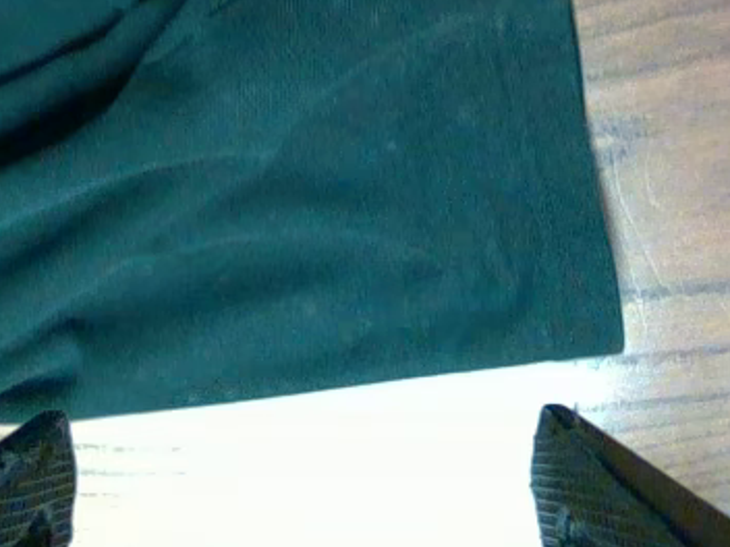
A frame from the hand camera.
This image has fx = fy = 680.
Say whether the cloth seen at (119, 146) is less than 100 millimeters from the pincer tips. No
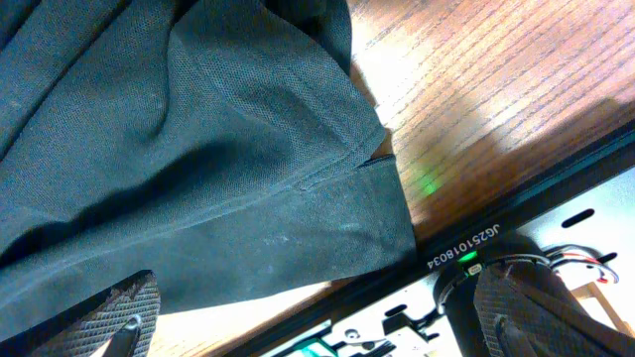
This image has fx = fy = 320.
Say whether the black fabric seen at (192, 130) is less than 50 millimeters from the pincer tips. No
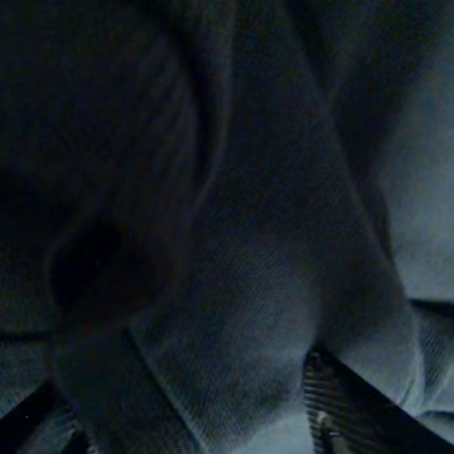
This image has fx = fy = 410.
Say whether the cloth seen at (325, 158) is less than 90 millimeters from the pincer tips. Yes
